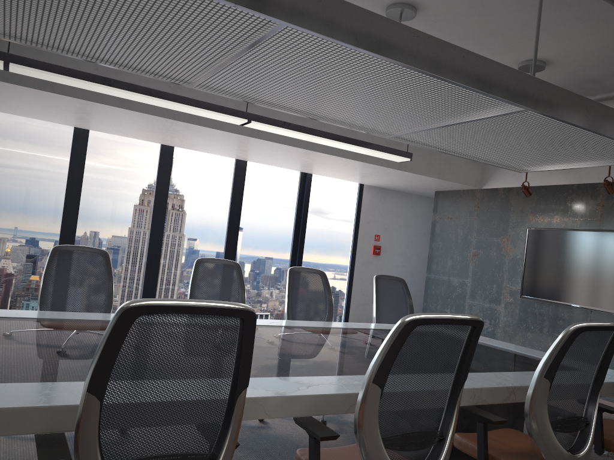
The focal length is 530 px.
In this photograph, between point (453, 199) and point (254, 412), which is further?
point (453, 199)

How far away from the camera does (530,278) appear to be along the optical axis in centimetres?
699

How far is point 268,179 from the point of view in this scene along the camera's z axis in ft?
27.7

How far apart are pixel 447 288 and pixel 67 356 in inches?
273

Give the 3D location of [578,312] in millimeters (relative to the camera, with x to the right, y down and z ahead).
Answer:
(3313, 1014, 6492)

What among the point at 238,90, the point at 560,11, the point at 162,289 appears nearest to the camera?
the point at 238,90

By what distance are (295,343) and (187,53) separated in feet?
5.90

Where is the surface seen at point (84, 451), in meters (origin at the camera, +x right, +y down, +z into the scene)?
(-0.60, 0.60, 1.43)

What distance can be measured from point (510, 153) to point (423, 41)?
2062mm

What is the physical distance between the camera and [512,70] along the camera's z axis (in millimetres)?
3013

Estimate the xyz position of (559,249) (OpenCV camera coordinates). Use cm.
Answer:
(317, 24, 668)

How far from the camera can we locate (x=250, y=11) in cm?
223

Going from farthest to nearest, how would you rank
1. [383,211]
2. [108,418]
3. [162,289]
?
[383,211] > [162,289] > [108,418]

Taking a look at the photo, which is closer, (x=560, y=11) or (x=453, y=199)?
(x=560, y=11)

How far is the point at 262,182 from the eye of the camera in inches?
330

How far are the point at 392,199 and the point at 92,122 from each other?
17.2 ft

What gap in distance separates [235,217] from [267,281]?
1.16 m

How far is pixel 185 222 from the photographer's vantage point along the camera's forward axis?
779 centimetres

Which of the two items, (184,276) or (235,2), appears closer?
(235,2)

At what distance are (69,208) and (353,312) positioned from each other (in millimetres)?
4827

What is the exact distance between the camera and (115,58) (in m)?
3.13

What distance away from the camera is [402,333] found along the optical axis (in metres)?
1.84

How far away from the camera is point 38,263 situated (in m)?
6.85
